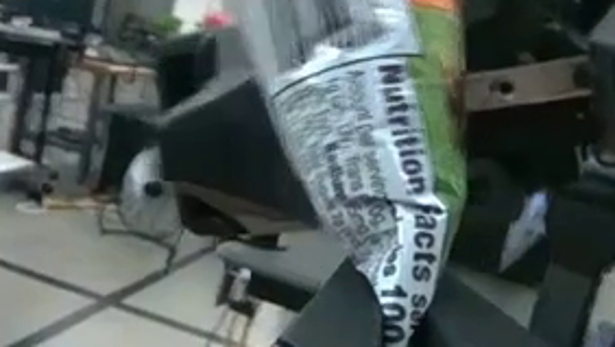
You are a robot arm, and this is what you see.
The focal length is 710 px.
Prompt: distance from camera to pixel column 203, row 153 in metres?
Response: Somewhere near 0.14 m.

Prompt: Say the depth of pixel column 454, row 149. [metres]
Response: That's 0.10 m.

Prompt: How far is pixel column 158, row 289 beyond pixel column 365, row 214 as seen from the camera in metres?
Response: Approximately 3.20 m.

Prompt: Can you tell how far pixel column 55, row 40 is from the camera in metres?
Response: Approximately 4.03 m.

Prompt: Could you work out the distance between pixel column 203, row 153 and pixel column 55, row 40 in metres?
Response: They're about 4.20 m apart.

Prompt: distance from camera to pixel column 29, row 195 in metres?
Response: Estimated at 4.09 m.

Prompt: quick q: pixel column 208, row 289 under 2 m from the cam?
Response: No

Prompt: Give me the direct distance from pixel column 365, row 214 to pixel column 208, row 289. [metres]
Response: They're about 3.39 m apart.

